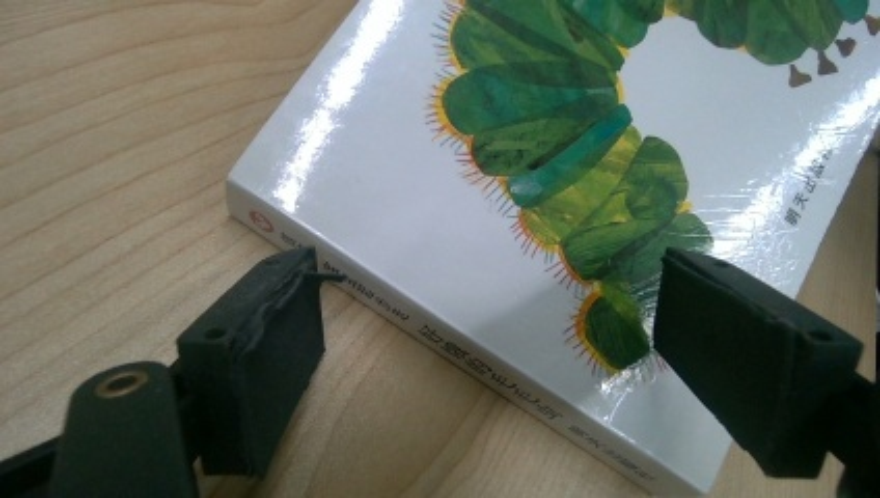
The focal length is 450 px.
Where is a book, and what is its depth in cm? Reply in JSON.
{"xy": [505, 144], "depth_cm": 10.4}
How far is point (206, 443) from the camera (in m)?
0.062
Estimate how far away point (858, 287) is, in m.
0.200
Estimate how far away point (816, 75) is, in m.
0.138
